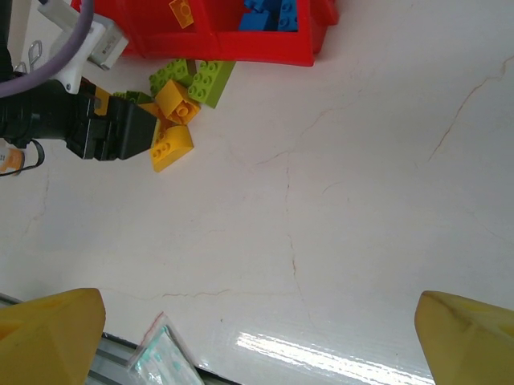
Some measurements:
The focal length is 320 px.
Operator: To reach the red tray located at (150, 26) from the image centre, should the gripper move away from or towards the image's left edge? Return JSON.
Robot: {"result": "towards"}
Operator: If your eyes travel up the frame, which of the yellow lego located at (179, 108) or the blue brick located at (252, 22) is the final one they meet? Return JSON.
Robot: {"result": "the blue brick"}
